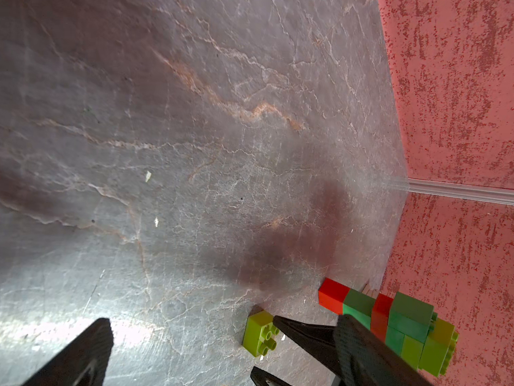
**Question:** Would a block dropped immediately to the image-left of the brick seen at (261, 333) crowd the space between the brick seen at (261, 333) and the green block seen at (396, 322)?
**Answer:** no

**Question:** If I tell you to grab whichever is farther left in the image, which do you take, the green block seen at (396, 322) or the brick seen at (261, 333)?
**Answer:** the brick

